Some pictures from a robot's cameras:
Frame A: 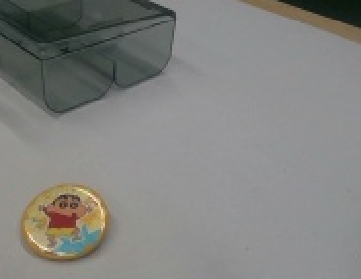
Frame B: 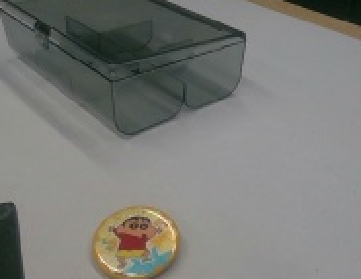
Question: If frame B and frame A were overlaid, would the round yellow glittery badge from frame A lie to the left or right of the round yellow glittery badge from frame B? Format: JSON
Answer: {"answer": "left"}

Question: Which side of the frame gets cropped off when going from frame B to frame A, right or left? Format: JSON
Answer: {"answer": "left"}

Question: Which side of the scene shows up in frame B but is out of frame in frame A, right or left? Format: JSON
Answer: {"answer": "left"}

